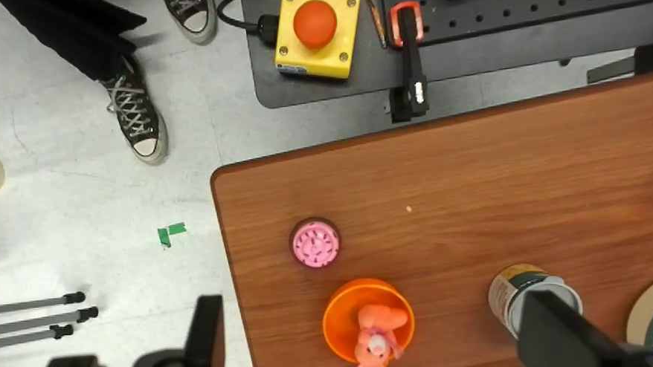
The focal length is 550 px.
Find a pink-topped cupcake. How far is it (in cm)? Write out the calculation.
Pixel: (316, 243)
Endpoints: (310, 218), (320, 267)
Size in pixels = √((320 − 310)² + (267 − 218)²) = 50 px
Physical size ≈ 4.7 cm
Distance from the camera = focal length × physical size ÷ size in pixels = 550 × 4.7 ÷ 50 = 51.7 cm
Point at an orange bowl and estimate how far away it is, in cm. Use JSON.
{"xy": [342, 322], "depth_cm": 56.9}
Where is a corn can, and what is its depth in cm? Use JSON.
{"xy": [504, 291], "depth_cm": 51.5}
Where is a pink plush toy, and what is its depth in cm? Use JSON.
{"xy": [372, 346], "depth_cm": 52.8}
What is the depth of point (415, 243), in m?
0.546
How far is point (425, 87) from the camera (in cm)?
51.9
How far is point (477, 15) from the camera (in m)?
0.528
